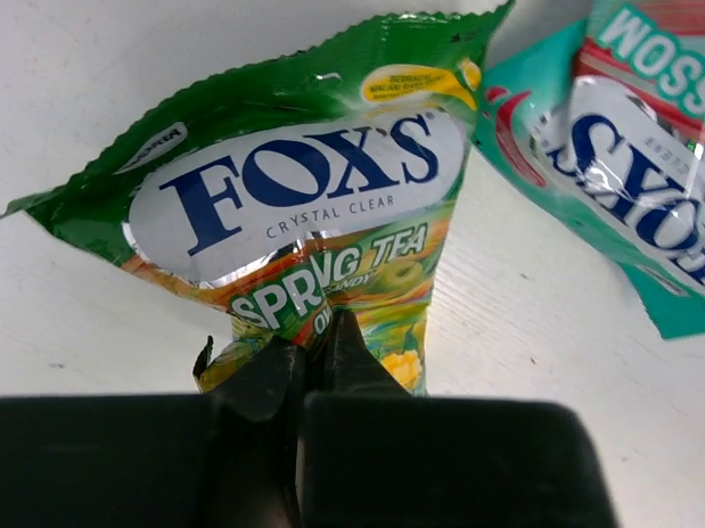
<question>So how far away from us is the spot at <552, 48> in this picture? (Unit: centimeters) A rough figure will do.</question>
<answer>~13 cm</answer>
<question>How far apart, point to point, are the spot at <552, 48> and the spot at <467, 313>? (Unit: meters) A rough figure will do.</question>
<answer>~0.11 m</answer>
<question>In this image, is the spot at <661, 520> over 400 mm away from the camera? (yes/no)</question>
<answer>no</answer>
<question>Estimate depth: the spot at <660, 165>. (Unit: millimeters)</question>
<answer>~134 mm</answer>
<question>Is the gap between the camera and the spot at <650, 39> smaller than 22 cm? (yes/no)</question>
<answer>yes</answer>
